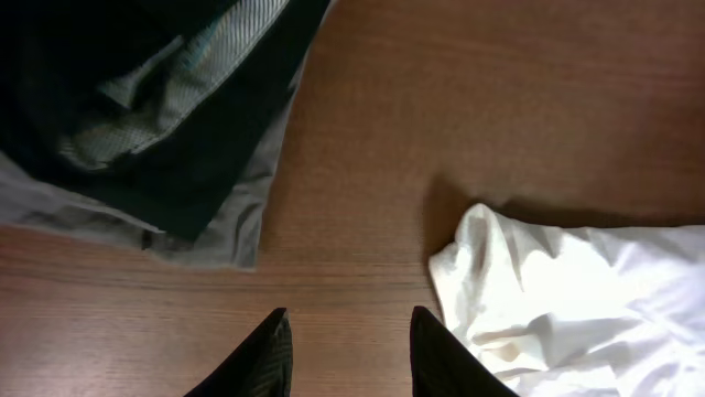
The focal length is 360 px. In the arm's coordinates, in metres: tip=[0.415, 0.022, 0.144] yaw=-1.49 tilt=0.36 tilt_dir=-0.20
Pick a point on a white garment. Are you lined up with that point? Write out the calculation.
White garment: pixel (574, 302)
Where the gripper would land: (329, 221)
Offset right in the picture ≈ 0.195 m
Offset up in the picture ≈ -0.067 m
Picture right, in the arm's axes = (cos(yaw), sin(yaw)) = (cos(-1.49), sin(-1.49)) = (0.081, -0.997)
Picture up, in the arm's axes = (-sin(yaw), cos(yaw)) = (0.997, 0.081)
Move = offset right * picture right + offset up * picture up = 0.195 * (0.081, -0.997) + (-0.067) * (0.997, 0.081) = (-0.051, -0.200) m
Goal = tip + move = (0.415, 0.022) + (-0.051, -0.200) = (0.364, -0.178) m
Distance to move = sqrt((-0.051)^2 + (-0.200)^2) = 0.206 m
Lined up (within 0.02 m)? 0.206 >= 0.02, so no
